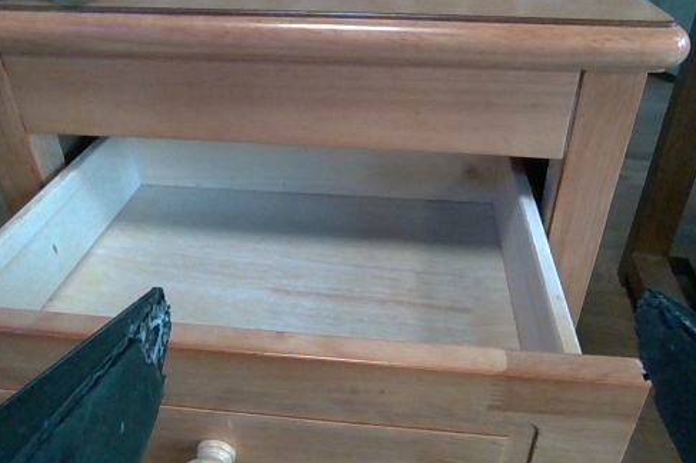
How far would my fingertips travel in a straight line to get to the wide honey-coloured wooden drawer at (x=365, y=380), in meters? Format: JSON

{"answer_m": 0.151}

